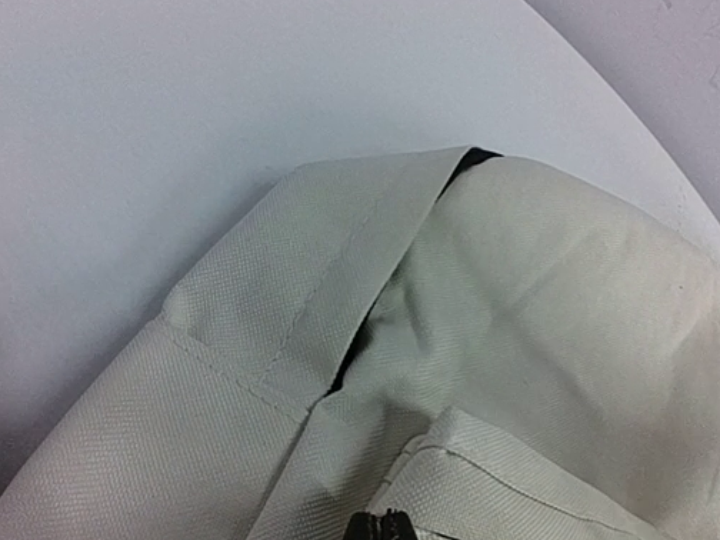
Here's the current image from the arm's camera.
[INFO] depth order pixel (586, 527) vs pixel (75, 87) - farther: Pixel (75, 87)
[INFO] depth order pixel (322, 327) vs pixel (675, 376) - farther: Pixel (675, 376)
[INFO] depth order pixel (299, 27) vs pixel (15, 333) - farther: Pixel (299, 27)
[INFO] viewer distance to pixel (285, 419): 12 centimetres
